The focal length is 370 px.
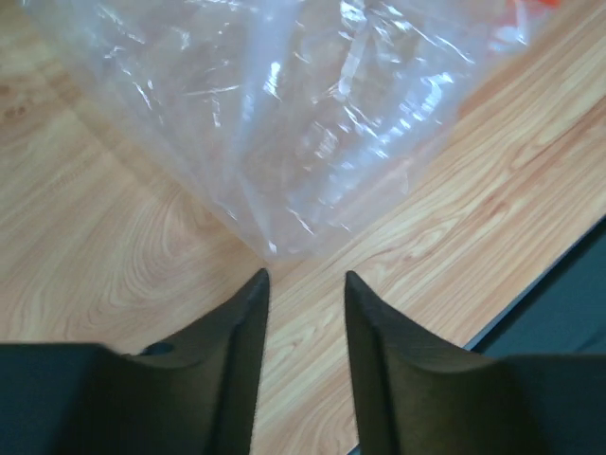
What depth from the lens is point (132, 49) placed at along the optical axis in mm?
189

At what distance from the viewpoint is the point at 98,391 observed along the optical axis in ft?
0.12

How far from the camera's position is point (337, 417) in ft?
0.76

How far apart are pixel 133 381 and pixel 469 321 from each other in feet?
0.80

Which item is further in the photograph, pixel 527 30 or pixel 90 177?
pixel 527 30

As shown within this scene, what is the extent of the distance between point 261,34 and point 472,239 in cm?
17.9

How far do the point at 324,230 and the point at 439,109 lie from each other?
0.10 meters

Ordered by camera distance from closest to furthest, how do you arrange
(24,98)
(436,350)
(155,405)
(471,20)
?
(155,405) → (436,350) → (24,98) → (471,20)

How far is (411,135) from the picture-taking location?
226 millimetres

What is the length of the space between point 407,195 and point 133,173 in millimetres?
157

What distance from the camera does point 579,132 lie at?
251mm

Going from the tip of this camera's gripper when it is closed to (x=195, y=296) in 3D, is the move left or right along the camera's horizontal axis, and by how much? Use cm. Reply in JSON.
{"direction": "left", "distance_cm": 6.2}

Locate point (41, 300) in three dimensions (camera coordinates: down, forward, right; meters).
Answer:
(0.037, 0.190, -0.140)

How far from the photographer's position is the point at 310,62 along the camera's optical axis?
0.684 feet

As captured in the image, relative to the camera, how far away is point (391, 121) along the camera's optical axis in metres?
0.22

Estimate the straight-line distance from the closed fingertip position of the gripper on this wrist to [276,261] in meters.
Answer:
0.07

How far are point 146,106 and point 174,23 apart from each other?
46 millimetres

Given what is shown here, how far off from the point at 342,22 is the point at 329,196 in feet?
0.33

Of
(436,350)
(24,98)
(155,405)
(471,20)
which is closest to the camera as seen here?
(155,405)

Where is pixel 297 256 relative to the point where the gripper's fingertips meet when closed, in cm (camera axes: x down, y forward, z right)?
(-0.5, 6.8, -0.6)

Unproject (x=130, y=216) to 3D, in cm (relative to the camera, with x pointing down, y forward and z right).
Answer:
(-0.7, 19.6, -9.5)

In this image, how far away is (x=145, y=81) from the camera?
0.628 feet

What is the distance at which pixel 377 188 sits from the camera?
8.80 inches

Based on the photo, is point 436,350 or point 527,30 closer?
point 436,350

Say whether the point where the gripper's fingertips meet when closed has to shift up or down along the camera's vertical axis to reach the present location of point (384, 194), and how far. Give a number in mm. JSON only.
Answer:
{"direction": "up", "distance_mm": 42}

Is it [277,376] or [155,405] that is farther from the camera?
[277,376]

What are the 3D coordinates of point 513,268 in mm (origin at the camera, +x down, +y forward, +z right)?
(26, 249, 139)
